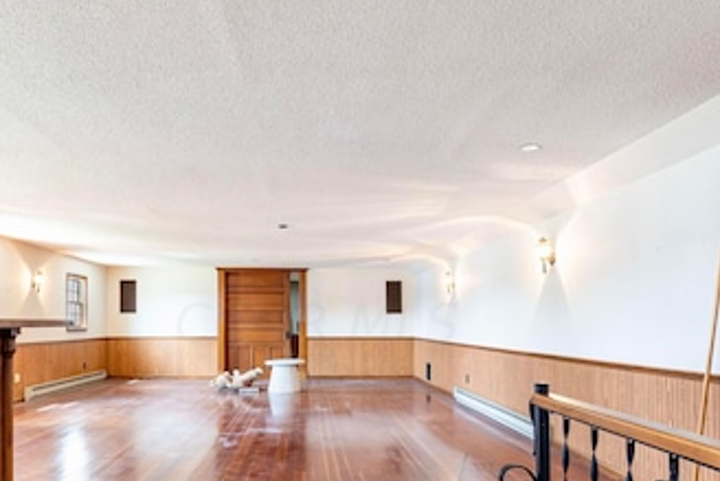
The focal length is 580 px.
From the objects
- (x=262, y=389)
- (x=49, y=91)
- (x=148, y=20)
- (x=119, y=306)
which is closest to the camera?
(x=148, y=20)

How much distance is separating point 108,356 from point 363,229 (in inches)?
277

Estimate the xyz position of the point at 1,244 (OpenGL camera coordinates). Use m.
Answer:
(-4.98, -0.08, -7.76)

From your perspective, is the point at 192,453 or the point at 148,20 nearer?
the point at 148,20

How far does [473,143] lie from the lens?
402 centimetres

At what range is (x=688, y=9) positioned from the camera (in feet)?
8.05

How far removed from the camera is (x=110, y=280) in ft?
37.9

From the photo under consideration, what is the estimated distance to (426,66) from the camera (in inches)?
113

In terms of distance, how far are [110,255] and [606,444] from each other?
815 centimetres

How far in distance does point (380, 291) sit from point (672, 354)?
26.9ft

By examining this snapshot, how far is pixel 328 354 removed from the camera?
38.1 feet

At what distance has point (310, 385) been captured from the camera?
1028 cm

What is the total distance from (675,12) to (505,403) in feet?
16.4

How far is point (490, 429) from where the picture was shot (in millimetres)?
6361

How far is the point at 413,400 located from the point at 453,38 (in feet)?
22.1

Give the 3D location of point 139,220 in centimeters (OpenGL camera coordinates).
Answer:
(-248, 19, -641)

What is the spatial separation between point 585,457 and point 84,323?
8.95m

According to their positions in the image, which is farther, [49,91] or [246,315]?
[246,315]

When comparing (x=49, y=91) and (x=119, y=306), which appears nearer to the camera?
(x=49, y=91)

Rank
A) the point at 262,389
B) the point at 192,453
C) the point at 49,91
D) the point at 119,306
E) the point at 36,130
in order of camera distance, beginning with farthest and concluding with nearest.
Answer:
1. the point at 119,306
2. the point at 262,389
3. the point at 192,453
4. the point at 36,130
5. the point at 49,91

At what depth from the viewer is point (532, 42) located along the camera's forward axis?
2.69 m

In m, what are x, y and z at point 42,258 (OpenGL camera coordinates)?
(-5.04, -0.31, -8.91)

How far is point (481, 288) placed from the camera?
798cm
